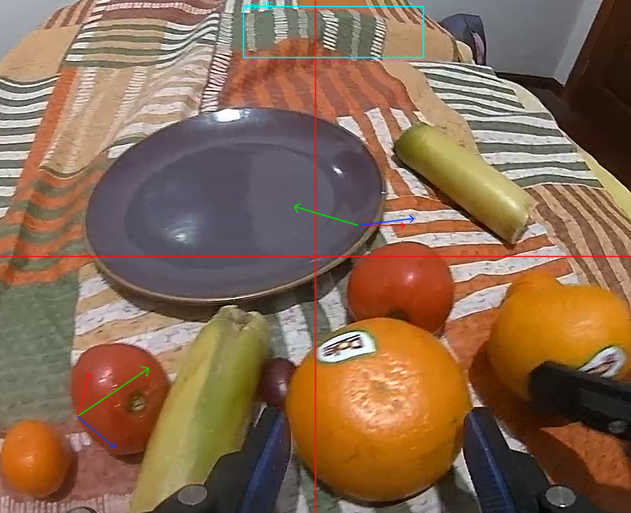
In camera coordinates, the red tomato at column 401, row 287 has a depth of 6.7 in.
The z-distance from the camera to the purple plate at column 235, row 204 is 10.0 in.
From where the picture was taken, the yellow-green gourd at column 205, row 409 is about 5.3 in away.
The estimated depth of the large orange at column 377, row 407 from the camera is 4.7 in.
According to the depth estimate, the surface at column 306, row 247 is 8.7 in from the camera.
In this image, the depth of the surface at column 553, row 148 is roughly 13.4 in.
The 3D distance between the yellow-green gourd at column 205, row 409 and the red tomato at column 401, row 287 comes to 3.7 in.
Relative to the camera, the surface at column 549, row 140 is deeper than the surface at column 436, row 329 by 6.8 in.
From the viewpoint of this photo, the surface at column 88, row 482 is 5.5 in away.
